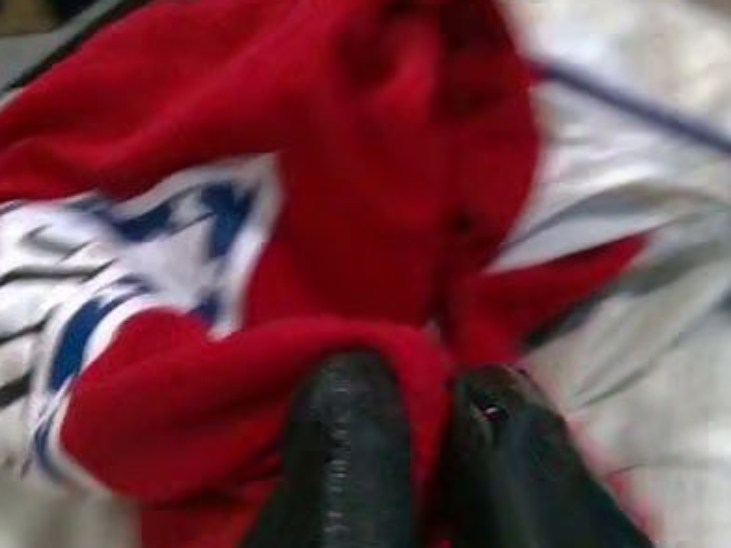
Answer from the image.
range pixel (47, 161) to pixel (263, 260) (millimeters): 84
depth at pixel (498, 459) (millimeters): 70
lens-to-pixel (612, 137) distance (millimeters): 267
